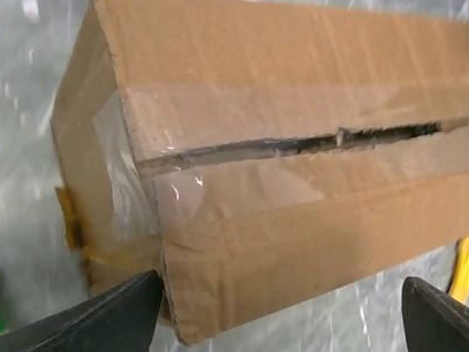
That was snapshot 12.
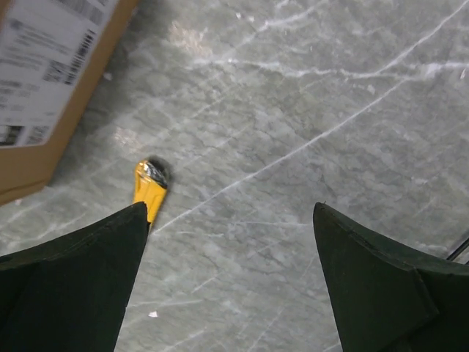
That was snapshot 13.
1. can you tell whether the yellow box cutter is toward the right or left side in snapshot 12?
Right.
